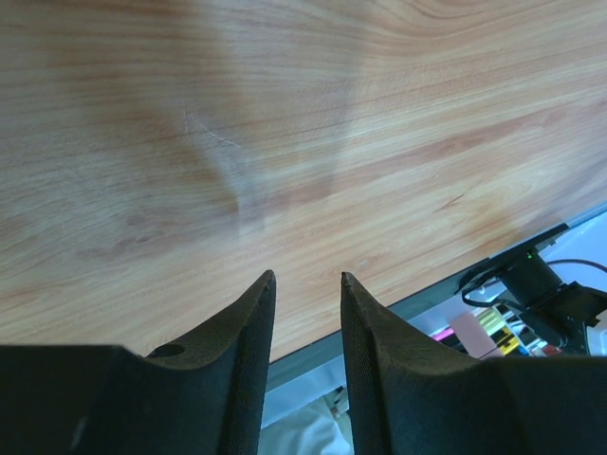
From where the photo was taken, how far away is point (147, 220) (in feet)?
0.391

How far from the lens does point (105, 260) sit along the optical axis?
0.125m

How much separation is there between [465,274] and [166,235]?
0.440 meters

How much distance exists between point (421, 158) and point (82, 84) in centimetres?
13.9

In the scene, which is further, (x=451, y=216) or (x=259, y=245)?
(x=451, y=216)

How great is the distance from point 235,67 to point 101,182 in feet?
0.155

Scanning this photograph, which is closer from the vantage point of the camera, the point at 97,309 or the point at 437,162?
the point at 97,309

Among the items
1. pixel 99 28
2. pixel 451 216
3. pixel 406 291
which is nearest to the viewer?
pixel 99 28

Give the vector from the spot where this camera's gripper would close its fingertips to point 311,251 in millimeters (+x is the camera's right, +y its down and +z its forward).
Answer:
(2, -9, 51)

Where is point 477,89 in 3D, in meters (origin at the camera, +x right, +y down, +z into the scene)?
(0.068, -0.057, 0.149)

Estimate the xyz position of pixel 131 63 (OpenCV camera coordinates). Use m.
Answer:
(-0.038, -0.035, 0.078)

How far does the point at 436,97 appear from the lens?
0.458ft

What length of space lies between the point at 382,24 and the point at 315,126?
36 mm

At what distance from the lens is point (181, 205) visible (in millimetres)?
121

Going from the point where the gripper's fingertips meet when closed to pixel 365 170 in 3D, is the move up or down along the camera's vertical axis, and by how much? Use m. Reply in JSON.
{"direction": "up", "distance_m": 0.046}

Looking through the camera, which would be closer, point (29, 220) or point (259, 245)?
point (29, 220)

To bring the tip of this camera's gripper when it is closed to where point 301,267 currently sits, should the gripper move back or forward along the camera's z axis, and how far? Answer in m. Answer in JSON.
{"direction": "forward", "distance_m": 0.062}

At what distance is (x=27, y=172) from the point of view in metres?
0.086

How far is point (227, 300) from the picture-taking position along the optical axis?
20.0 cm

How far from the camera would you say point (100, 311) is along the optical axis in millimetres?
149

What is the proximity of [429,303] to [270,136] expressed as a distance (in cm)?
45.8

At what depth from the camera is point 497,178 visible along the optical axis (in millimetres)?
247

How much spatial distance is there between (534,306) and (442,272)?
0.592ft

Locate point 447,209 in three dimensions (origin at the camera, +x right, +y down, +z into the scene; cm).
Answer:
(9.2, -1.4, 24.7)

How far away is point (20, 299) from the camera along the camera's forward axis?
0.120m

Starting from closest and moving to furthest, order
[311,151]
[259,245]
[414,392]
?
[414,392] → [311,151] → [259,245]

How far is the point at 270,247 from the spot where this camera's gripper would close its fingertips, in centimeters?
3.3
